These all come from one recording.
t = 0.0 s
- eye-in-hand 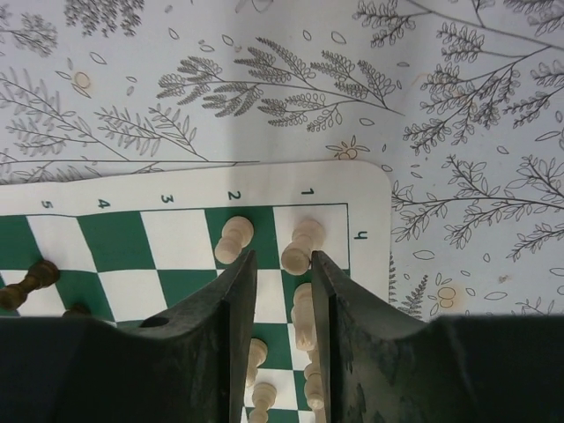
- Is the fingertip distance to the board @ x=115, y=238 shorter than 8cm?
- no
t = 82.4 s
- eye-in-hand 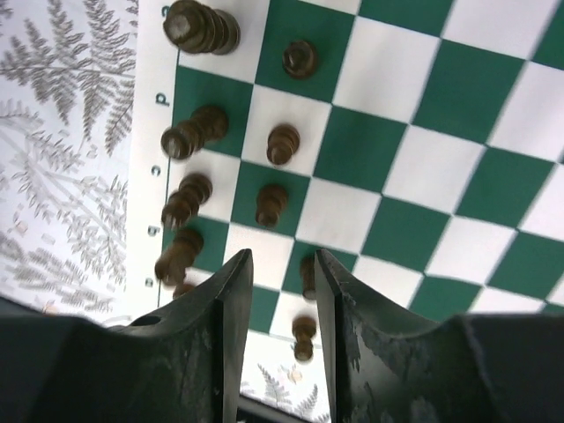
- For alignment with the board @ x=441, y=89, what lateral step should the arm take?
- right 7.1cm
